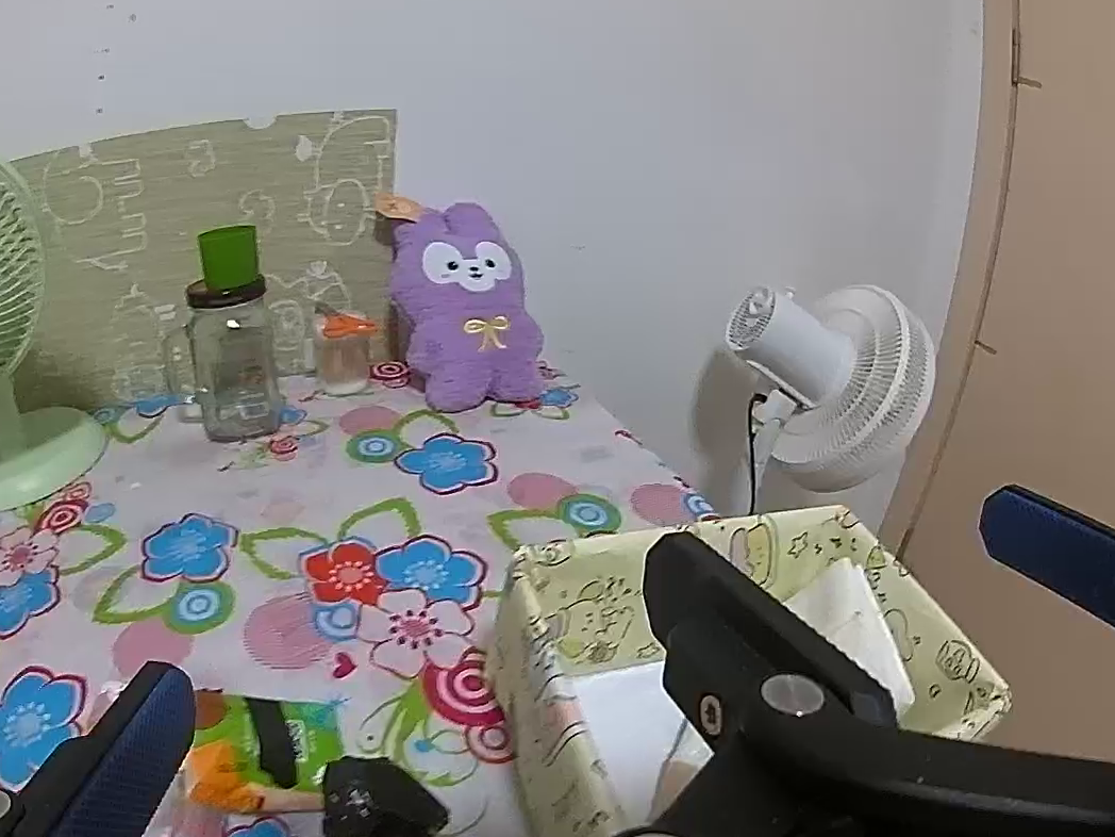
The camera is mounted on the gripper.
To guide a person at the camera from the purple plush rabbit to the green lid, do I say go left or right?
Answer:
Left.
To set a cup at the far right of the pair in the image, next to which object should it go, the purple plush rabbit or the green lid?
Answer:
The purple plush rabbit.
